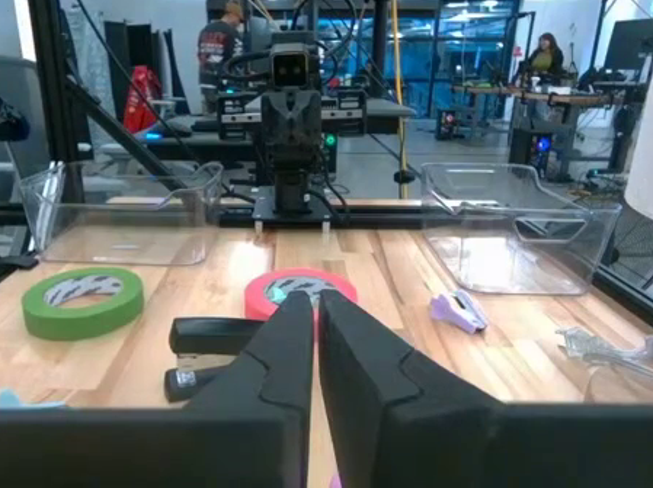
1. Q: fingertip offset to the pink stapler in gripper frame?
176 mm to the right, 189 mm down and 326 mm forward to reach the pink stapler.
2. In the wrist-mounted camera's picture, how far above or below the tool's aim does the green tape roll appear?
Approximately 186 mm down.
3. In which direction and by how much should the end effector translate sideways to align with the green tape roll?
Just about 216 mm to the left.
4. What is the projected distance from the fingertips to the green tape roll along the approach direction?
Something like 292 mm.
